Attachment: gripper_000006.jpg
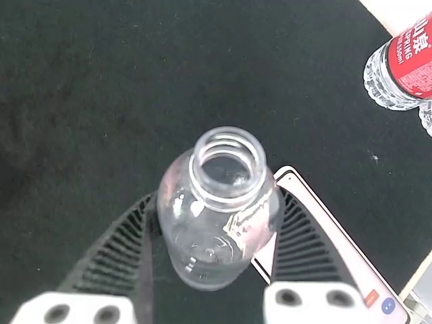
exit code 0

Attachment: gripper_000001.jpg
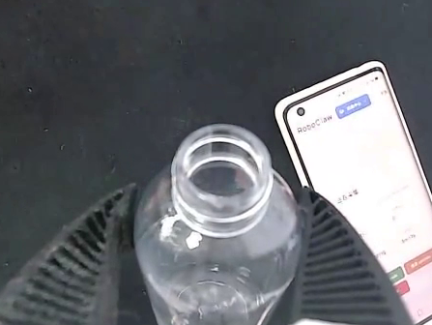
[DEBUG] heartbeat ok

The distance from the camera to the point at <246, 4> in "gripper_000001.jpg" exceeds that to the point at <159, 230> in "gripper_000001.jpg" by 13 cm.
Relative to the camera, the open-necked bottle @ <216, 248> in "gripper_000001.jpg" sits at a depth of 11 cm.
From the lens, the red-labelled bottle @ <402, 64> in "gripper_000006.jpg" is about 25 cm away.
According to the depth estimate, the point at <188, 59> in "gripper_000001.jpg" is 24 cm from the camera.
